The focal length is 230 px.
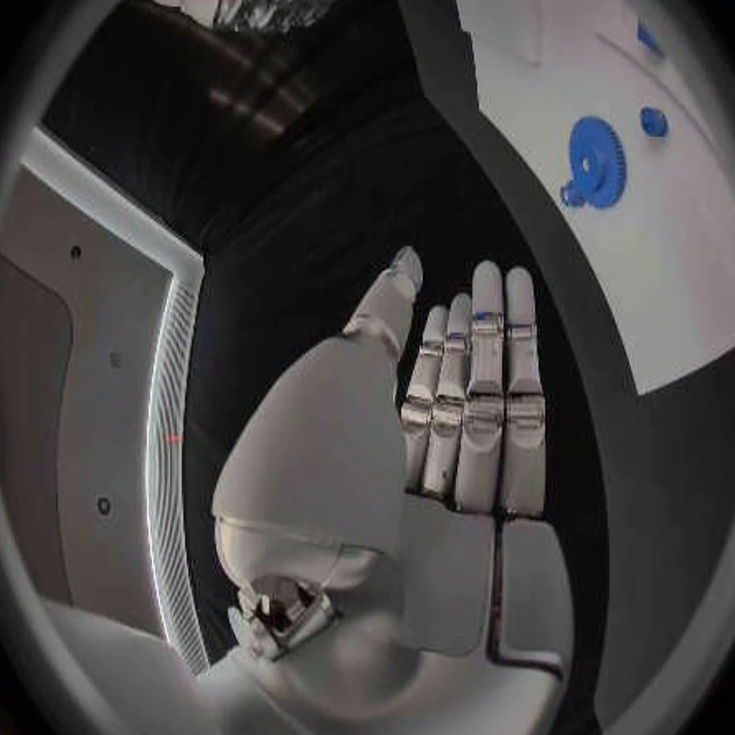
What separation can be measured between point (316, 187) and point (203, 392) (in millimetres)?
1126

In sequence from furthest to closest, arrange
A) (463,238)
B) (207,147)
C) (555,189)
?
(207,147)
(463,238)
(555,189)

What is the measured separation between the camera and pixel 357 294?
76.7 cm

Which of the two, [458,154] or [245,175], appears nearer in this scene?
[458,154]

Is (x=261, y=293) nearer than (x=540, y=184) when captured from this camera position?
No

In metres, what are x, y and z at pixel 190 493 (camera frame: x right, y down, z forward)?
(-1.137, 0.647, 1.112)

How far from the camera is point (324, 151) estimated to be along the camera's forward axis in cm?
104.3

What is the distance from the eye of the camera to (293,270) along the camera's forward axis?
3.114 ft

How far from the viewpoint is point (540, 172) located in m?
0.181

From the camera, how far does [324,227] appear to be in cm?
91.4

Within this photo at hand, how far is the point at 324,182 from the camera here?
3.223 ft

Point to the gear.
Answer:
(595, 162)

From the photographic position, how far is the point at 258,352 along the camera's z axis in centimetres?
95.9

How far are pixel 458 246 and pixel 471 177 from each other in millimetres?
257

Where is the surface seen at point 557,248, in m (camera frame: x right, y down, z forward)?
(0.251, -0.126, 0.218)

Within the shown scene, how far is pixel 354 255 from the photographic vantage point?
2.666 ft

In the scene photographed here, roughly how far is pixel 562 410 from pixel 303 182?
138.0cm

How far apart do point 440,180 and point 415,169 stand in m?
0.127
